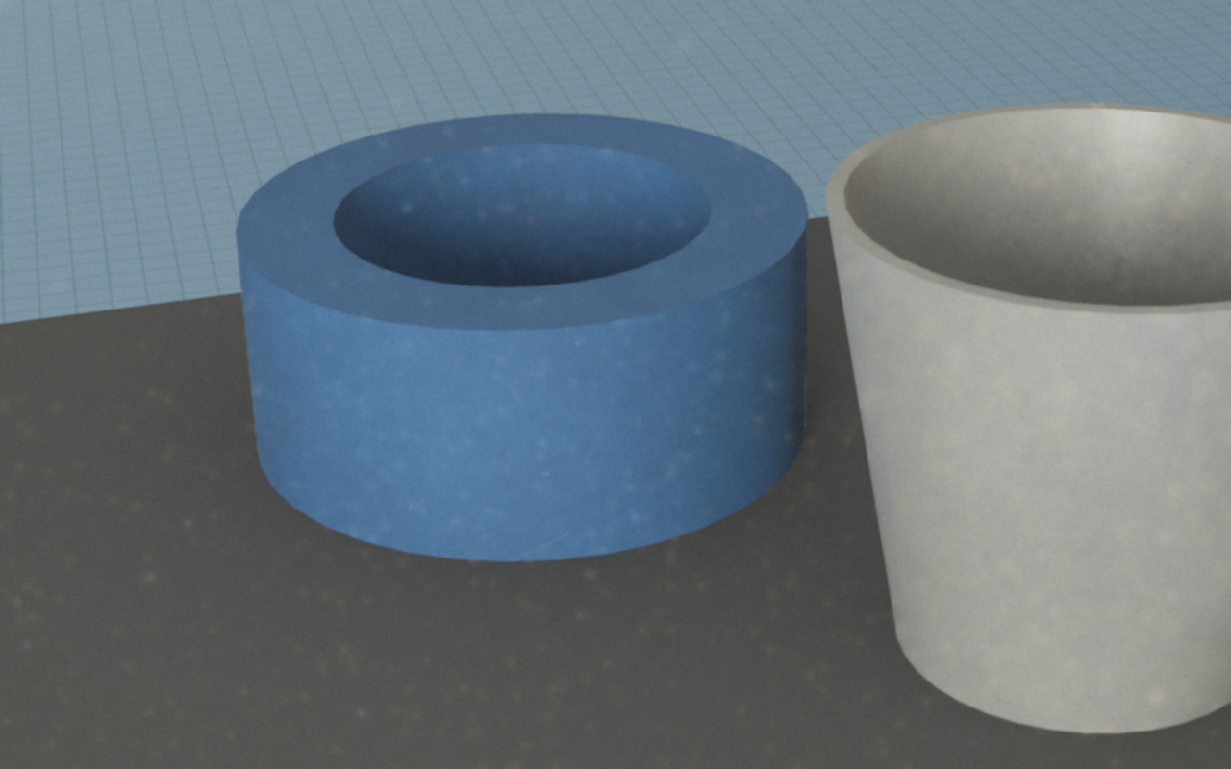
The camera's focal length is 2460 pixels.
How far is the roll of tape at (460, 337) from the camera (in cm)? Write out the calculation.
Real size: about 11.0 cm
Opposite edges: (246, 337), (806, 337)
Apparent size = 806 - 246 = 560 px
Depth = focal length * real size / apparent size = 2460 * 11.0 / 560 = 48.3 cm
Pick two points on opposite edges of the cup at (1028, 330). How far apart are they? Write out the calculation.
Real size: about 11.1 cm
Opposite edges: (1028, 105), (1028, 724)
Apparent size = 724 - 105 = 619 px
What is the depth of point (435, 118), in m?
2.58
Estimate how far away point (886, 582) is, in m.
0.46
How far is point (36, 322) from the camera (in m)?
0.57
